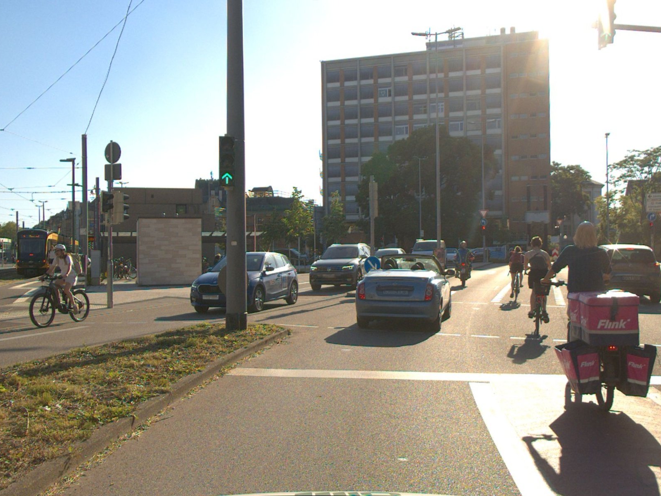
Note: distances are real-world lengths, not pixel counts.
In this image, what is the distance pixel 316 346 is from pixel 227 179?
9.89ft

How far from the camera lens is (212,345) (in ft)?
31.5

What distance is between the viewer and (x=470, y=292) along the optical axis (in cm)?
2325

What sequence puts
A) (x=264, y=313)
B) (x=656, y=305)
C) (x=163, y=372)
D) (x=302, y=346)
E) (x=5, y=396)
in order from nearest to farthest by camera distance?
(x=5, y=396) < (x=163, y=372) < (x=302, y=346) < (x=264, y=313) < (x=656, y=305)

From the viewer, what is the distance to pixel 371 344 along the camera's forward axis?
10.8m

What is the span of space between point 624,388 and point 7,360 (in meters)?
7.80

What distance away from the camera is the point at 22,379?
663 centimetres

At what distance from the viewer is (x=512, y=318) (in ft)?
49.4

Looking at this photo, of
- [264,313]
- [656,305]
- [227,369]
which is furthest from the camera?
[656,305]

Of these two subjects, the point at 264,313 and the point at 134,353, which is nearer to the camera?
the point at 134,353

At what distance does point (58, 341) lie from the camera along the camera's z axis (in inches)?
446

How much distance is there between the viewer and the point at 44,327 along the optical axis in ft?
46.8

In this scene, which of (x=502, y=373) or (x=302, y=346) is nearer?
(x=502, y=373)

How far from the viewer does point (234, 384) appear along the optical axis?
752 cm

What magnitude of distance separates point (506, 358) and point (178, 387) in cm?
498

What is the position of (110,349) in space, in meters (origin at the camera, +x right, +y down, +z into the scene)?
(-3.03, 1.33, 9.14)

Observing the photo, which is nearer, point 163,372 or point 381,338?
point 163,372

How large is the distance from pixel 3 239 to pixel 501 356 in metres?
79.5

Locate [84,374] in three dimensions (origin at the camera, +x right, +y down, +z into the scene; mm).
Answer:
(-2643, 1293, 7094)

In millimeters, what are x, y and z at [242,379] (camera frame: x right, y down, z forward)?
(-1031, 1462, 7770)

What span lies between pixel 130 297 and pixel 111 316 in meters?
5.90

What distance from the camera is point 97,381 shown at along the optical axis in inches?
270

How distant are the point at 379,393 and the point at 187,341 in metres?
3.57
